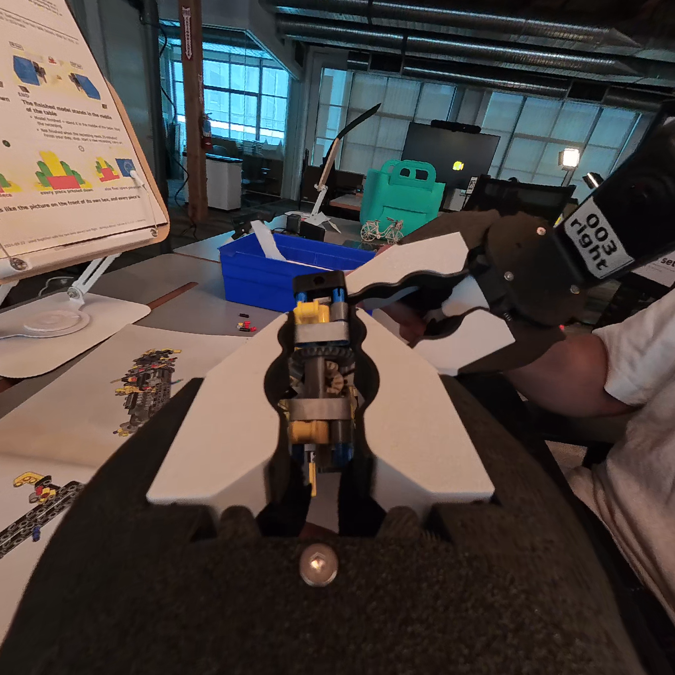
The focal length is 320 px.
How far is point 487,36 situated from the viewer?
4.420 meters

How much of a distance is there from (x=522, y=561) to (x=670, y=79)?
7.430 meters

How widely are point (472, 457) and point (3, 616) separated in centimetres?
28.1

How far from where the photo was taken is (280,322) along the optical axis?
4.69 inches

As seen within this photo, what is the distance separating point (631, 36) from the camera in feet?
13.304

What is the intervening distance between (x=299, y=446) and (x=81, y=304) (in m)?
0.552

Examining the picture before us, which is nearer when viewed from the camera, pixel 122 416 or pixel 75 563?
pixel 75 563

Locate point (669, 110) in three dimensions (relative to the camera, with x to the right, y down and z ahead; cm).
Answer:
(61.5, -42.2, 62.5)

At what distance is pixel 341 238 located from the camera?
4.398 feet

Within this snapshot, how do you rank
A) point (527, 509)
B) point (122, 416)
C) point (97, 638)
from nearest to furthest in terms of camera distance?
point (97, 638) < point (527, 509) < point (122, 416)

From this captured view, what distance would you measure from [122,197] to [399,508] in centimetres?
53.6

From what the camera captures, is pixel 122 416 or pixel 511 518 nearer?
pixel 511 518

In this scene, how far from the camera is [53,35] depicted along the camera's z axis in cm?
37.7

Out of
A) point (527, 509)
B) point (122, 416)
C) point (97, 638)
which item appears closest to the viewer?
point (97, 638)

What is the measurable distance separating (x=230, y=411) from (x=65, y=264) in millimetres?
403

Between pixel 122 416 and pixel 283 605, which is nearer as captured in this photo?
pixel 283 605

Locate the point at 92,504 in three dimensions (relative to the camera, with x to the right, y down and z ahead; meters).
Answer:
(-0.047, 0.032, 0.059)

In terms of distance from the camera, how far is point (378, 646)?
4.2 cm

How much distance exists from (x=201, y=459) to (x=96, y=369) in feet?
1.345

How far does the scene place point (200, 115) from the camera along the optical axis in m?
3.867

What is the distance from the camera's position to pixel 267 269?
570 mm

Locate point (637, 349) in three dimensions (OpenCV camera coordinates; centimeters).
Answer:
(31.5, 1.2, 35.0)

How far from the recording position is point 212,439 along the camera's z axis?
0.073 meters
